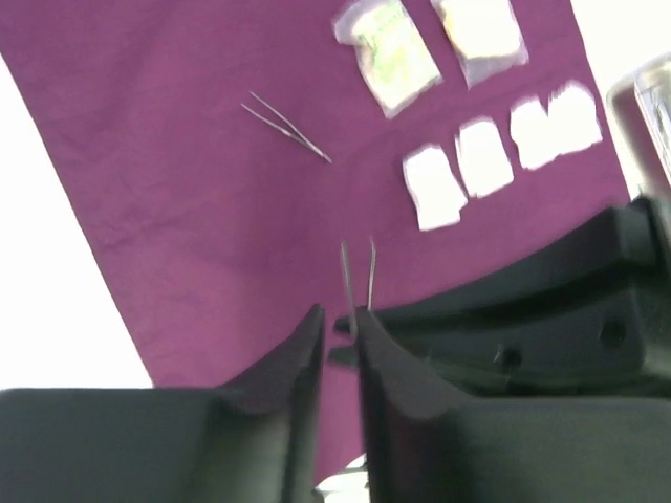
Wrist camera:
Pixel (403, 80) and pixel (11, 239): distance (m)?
0.387

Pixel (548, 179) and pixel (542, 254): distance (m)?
0.410

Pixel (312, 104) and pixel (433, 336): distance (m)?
0.324

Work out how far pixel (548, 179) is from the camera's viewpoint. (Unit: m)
0.495

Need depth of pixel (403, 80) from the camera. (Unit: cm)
41.9

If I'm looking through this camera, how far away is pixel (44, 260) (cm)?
34.5

